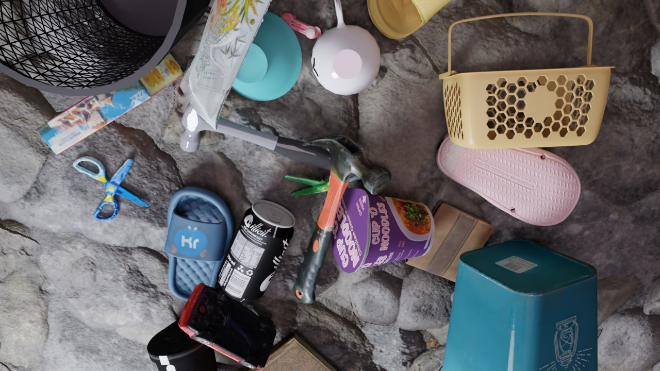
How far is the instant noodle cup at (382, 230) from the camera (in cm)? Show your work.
Edge pixels: (332, 231), (434, 231)
Real span ≈ 14.9 cm
Span in the image = 434 - 332 = 102 px
Focal length ≈ 470 px
Depth = focal length × real span / span in the image = 470 × 14.9 / 102 = 68.7 cm
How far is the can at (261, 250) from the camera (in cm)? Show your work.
Edge pixels: (277, 203), (235, 299)
Real span ≈ 16.1 cm
Span in the image = √((277 - 235)² + (299 - 203)²) = 105 px
Depth = focal length × real span / span in the image = 470 × 16.1 / 105 = 72.1 cm
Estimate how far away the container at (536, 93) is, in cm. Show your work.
Edge pixels: (439, 78), (610, 78)
Real span ≈ 21.8 cm
Span in the image = 610 - 439 = 171 px
Depth = focal length × real span / span in the image = 470 × 21.8 / 171 = 59.9 cm
